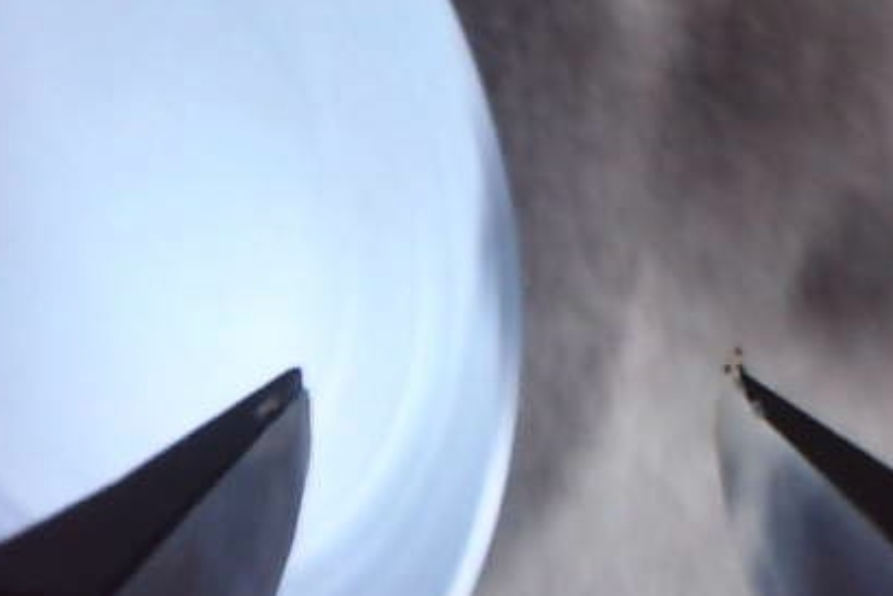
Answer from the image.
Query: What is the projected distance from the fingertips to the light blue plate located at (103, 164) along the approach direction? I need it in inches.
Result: 2.7 inches
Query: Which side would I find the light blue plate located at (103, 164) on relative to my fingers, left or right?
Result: left
